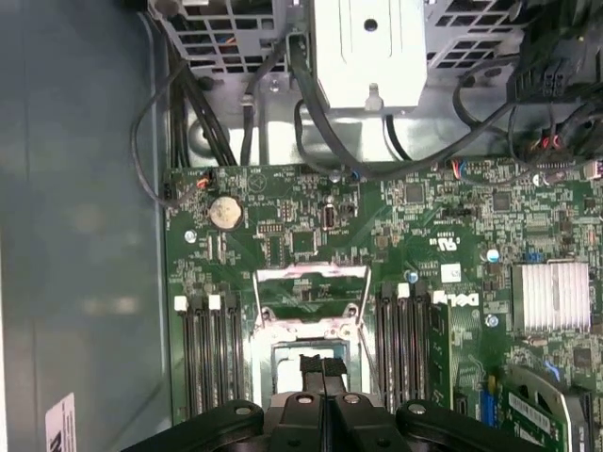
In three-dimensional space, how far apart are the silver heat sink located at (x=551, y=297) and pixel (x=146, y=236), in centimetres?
25.7

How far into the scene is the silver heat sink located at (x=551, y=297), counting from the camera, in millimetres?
239

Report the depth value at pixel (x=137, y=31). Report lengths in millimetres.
211

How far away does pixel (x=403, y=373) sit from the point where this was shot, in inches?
9.6

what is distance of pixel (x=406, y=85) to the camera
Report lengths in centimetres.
16.2

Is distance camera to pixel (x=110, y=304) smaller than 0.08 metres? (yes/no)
no

